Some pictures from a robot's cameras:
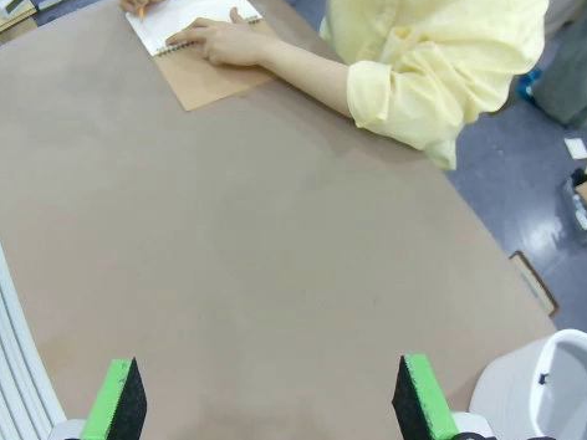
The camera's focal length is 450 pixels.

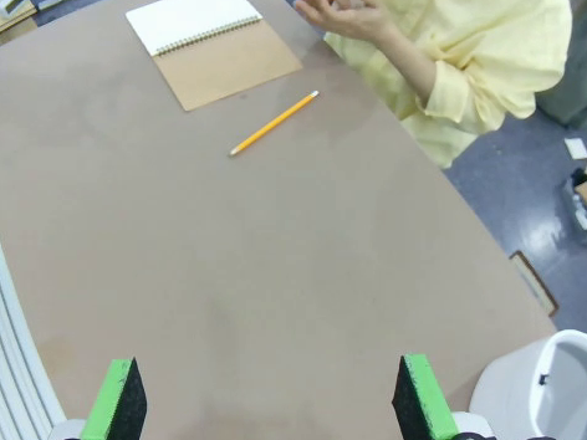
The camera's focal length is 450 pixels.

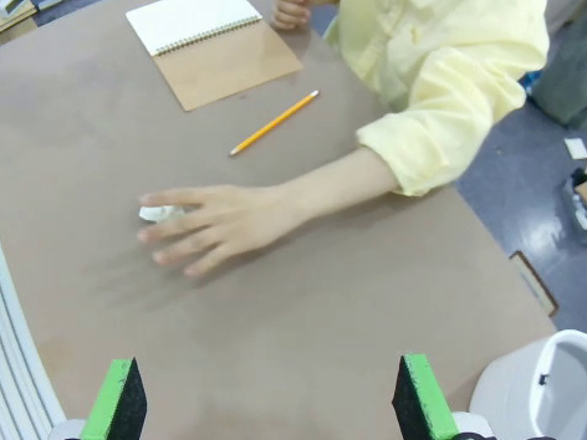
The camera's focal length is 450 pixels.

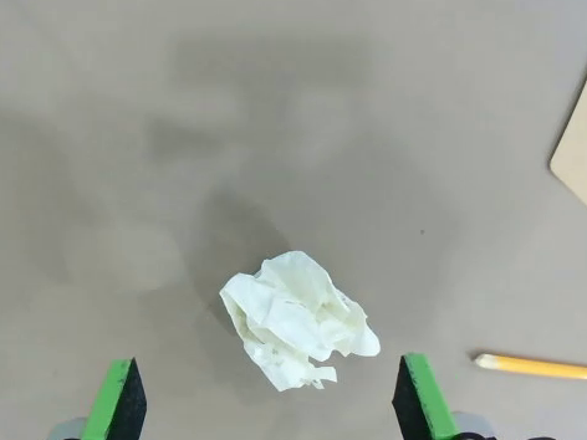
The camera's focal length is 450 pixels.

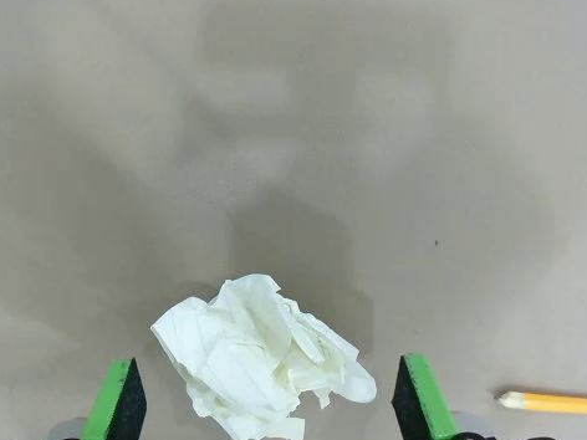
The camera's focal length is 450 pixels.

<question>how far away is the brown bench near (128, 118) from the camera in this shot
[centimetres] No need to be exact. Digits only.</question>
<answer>13</answer>
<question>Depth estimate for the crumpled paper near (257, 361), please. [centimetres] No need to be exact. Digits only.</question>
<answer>13</answer>
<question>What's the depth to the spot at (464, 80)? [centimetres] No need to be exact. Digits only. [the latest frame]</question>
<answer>14</answer>
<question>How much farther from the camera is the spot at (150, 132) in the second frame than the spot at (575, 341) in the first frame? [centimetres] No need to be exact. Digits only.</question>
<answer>21</answer>
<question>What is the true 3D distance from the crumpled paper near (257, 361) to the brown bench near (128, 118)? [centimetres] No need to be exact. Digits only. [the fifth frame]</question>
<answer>8</answer>
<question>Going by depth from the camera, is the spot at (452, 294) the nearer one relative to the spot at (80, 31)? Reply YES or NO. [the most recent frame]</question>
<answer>NO</answer>
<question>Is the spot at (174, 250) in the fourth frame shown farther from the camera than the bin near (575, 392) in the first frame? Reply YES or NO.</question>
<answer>NO</answer>
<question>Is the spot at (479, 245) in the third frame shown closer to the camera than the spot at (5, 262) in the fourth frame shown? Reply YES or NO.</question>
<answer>NO</answer>
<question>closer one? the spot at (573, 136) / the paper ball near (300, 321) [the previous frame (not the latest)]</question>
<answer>paper ball near (300, 321)</answer>
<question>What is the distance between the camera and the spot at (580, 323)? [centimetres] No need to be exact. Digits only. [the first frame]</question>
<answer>156</answer>
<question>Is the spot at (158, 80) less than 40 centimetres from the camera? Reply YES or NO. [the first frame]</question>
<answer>NO</answer>
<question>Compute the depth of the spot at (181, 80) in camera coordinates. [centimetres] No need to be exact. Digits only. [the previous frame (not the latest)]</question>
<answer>17</answer>
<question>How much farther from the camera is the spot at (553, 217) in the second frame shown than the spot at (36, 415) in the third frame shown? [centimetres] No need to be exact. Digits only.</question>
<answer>123</answer>
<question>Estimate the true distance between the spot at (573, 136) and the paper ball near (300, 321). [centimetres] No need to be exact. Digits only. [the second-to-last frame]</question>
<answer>17</answer>
